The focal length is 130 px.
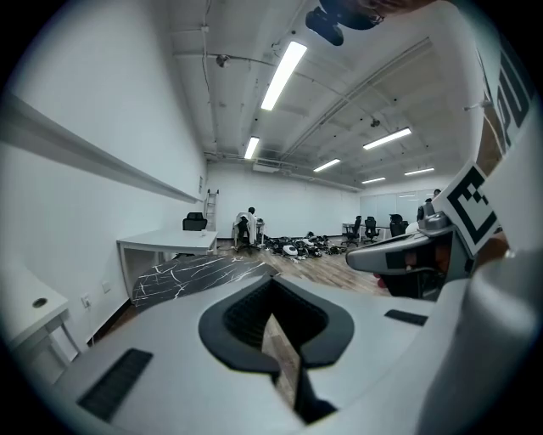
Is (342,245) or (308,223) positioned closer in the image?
(342,245)

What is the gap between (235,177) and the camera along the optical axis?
475.8 cm

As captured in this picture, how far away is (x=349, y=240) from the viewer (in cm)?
465.6

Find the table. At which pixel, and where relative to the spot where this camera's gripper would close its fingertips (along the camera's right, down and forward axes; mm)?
(199, 274), offset (-404, 279, 516)

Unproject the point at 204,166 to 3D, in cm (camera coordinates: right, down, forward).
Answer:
(-233.4, -173.5, 409.8)

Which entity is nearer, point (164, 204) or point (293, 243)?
point (164, 204)

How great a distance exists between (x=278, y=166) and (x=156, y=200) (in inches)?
163.74

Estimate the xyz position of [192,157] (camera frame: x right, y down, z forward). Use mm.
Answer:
(-1926, -1429, 2699)

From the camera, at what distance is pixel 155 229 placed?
1.548m

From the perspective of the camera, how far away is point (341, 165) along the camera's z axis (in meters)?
5.182

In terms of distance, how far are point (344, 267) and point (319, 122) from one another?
3.488 m

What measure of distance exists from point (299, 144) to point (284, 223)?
2.998 meters

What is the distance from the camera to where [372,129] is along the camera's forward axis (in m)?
2.650

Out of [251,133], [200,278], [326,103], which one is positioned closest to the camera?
[200,278]

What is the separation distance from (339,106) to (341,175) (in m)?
4.191

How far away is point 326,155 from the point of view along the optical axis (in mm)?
4523

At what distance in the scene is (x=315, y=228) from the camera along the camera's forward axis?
5.586 m

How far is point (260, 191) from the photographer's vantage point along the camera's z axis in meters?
5.021
